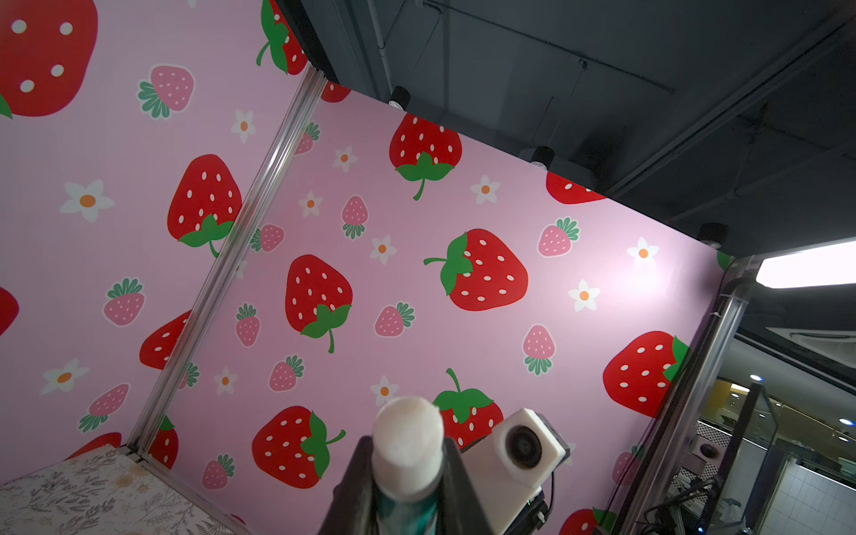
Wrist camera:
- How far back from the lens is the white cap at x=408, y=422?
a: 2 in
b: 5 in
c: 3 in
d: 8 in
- c
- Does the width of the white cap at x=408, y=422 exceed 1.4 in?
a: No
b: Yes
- a
